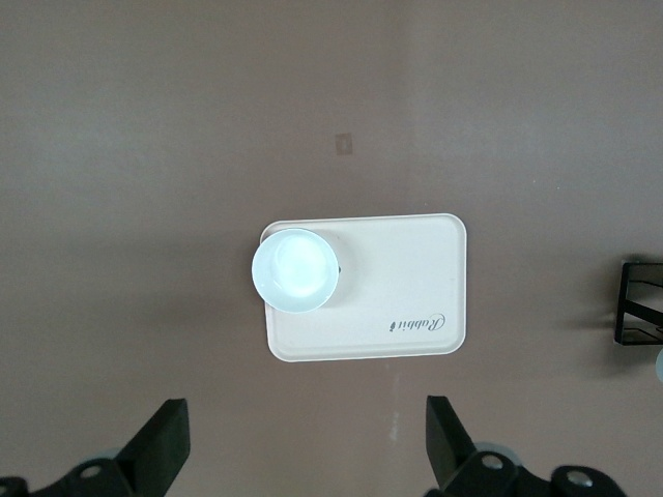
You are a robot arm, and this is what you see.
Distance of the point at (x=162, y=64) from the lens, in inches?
The camera is 22.0 in from the point at (x=162, y=64).
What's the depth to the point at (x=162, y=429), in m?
0.127 m.
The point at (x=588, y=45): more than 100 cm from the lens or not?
no
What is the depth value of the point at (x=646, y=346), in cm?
About 63.7 cm from the camera.
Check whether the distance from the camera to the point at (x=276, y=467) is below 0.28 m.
no
